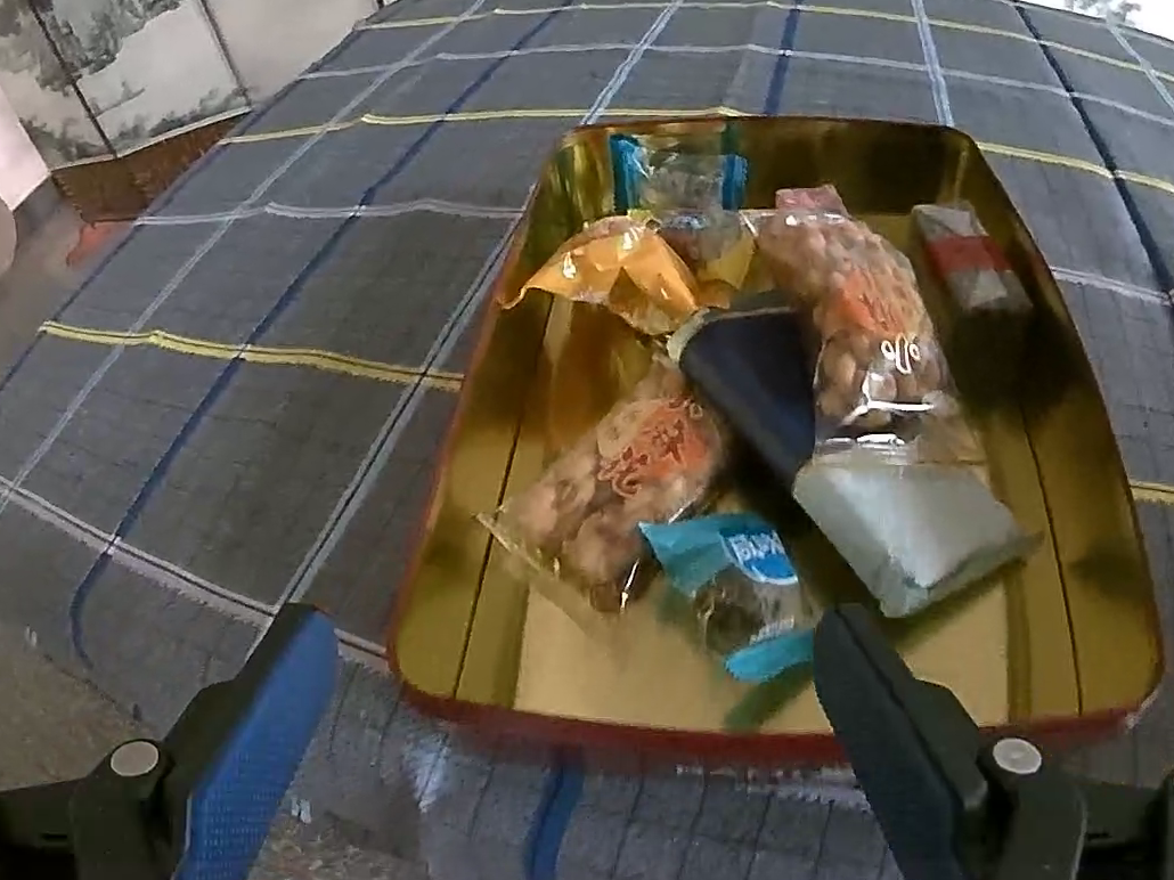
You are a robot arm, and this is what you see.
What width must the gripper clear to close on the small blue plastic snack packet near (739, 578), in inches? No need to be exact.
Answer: 1 in
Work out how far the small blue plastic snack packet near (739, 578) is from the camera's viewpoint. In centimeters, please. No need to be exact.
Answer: 16 cm
